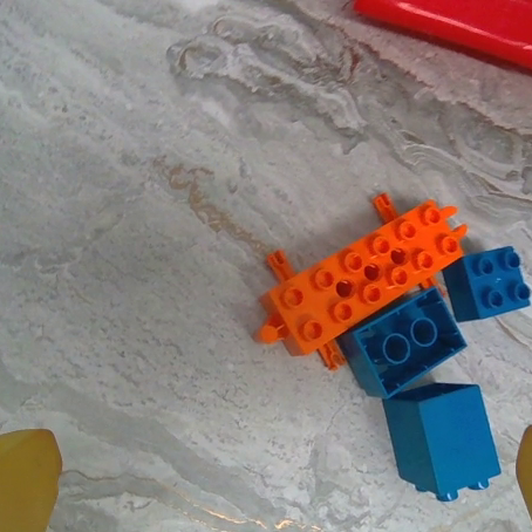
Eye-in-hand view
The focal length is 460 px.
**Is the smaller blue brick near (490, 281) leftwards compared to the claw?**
no

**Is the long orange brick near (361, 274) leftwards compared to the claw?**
no

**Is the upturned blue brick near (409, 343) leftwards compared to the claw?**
no

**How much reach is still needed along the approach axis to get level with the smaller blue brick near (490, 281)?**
133 millimetres

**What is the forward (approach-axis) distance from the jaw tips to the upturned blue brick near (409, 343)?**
106 millimetres

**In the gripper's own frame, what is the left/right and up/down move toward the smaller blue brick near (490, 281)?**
right: 100 millimetres, down: 24 millimetres

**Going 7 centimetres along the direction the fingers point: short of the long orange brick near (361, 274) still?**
yes

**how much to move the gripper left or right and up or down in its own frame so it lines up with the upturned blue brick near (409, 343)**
right: 56 millimetres, down: 42 millimetres

